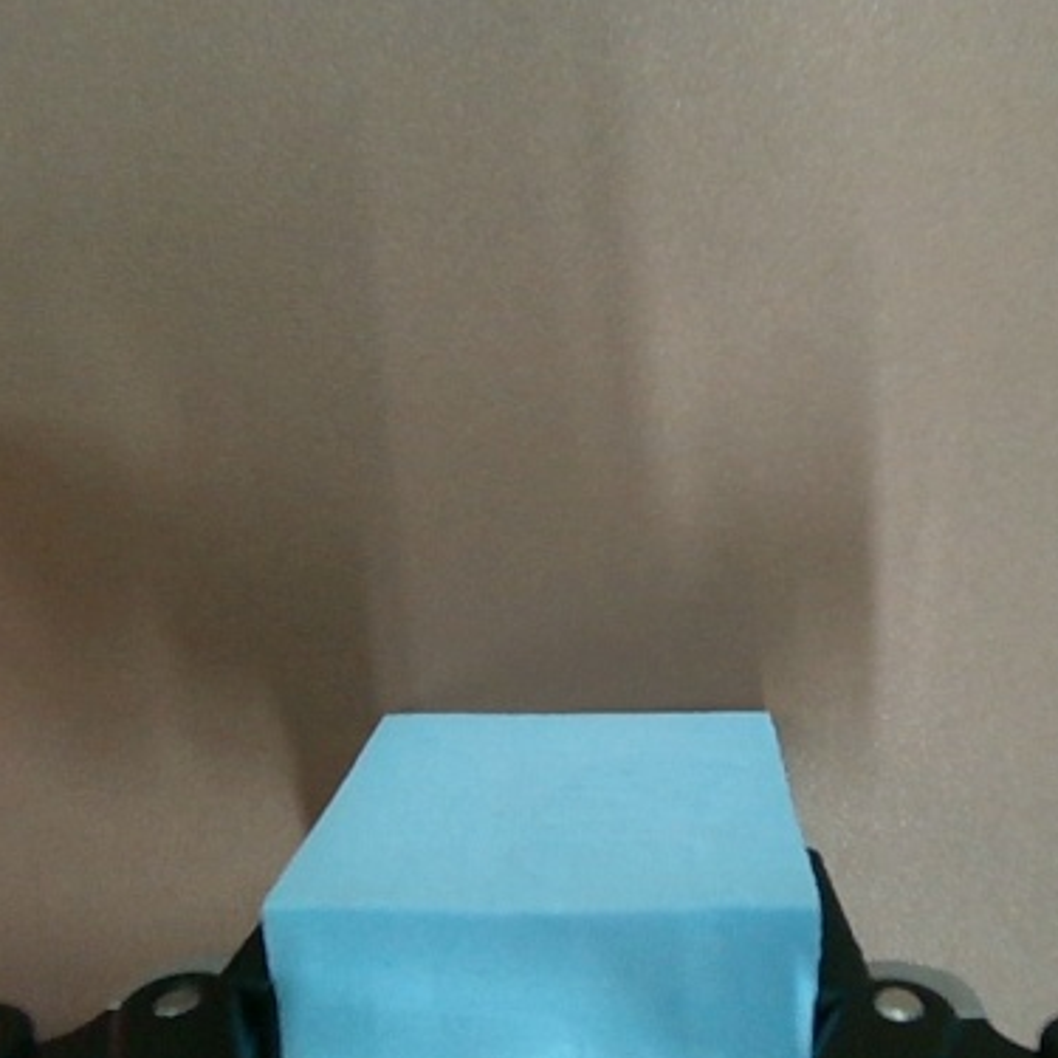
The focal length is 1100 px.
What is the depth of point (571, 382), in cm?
16.3
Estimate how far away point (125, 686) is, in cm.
17.0
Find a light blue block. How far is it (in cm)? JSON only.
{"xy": [543, 929], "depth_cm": 11.9}
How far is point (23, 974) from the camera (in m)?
0.178
